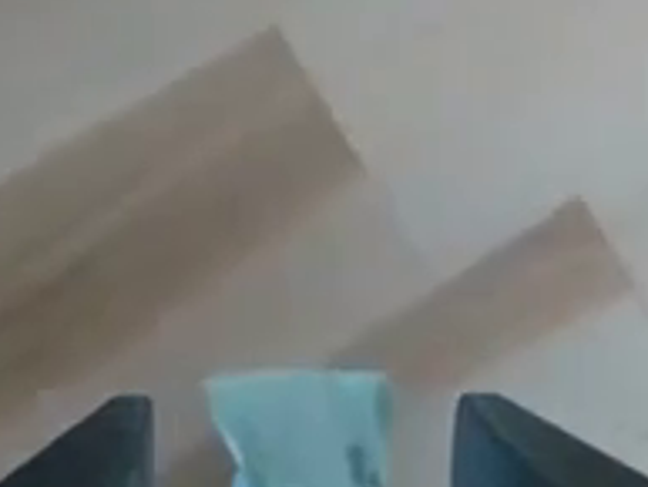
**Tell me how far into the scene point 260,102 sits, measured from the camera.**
154 mm

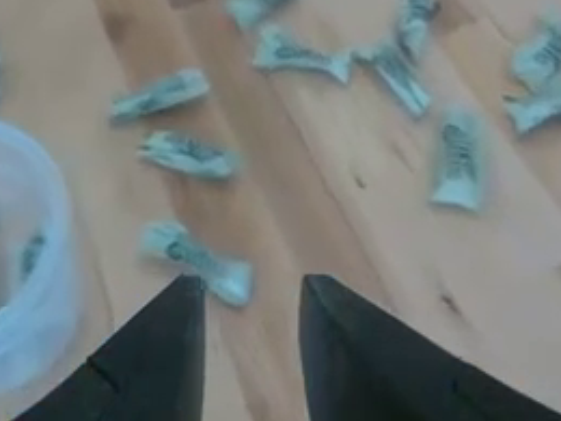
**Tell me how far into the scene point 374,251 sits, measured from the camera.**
346 mm

